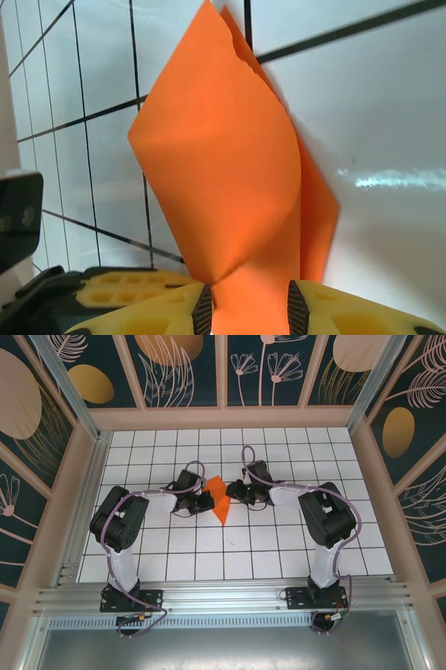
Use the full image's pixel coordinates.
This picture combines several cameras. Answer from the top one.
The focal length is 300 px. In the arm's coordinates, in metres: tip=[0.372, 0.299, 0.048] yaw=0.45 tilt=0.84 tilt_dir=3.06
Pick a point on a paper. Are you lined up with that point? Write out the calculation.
Paper: at (228, 168)
Going straight down, the gripper lands at: (311, 268)
Gap right in the picture ≈ -0.041 m
Gap up in the picture ≈ 0.039 m
Picture right, in the arm's axes = (cos(yaw), sin(yaw)) = (cos(0.45), sin(0.45)) = (0.900, 0.435)
Picture up, in the arm's axes = (-sin(yaw), cos(yaw)) = (-0.435, 0.900)
Move = gap right × picture right + gap up × picture up = -0.041 × (0.900, 0.435) + 0.039 × (-0.435, 0.900) = (-0.054, 0.017) m
New position = tip + move = (0.372, 0.299) + (-0.054, 0.017) = (0.318, 0.316) m
Distance to move = √((-0.054)² + 0.017²) = 0.057 m
Lined up (within 0.02 m)? 0.057 ≥ 0.02, so no
